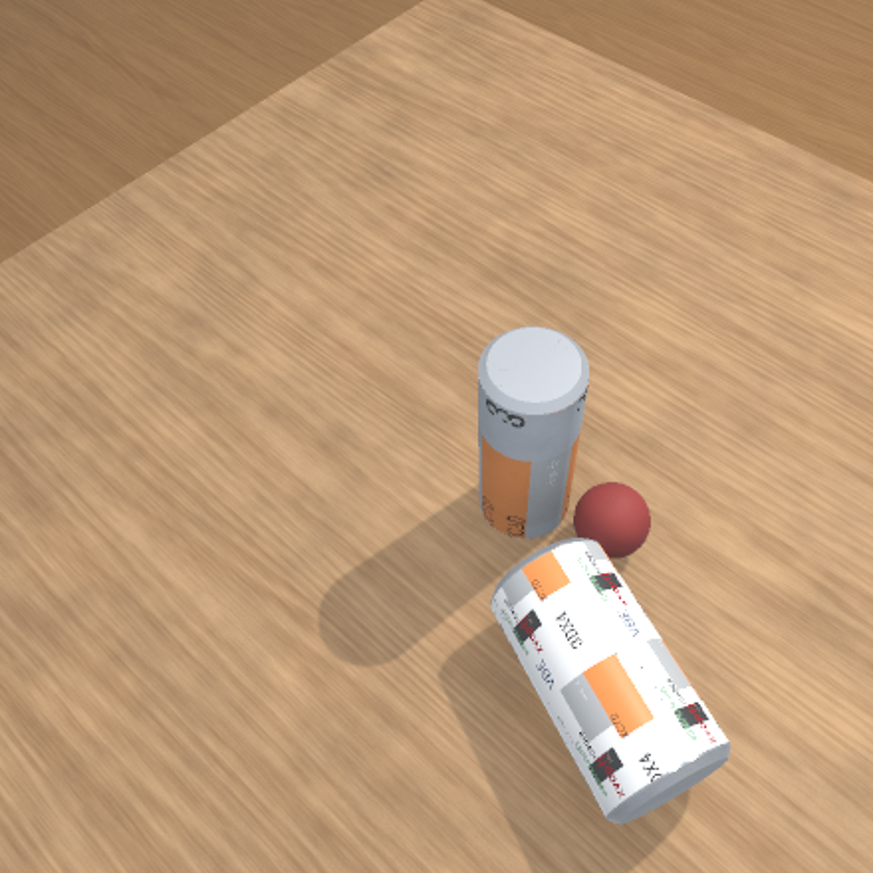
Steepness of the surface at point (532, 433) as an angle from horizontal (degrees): 90 deg
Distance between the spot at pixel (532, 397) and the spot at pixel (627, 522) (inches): 4.4 inches
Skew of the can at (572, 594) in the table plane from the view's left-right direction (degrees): 64 deg
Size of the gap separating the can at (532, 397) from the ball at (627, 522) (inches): 0.2 inches
